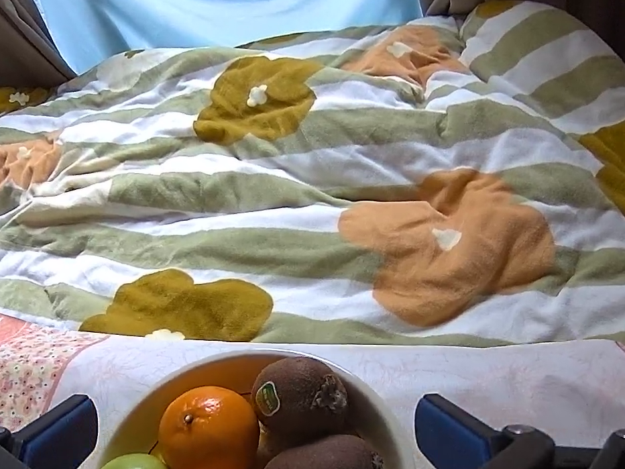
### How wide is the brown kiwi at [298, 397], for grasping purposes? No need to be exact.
~52 millimetres

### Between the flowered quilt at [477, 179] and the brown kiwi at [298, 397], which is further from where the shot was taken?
The flowered quilt

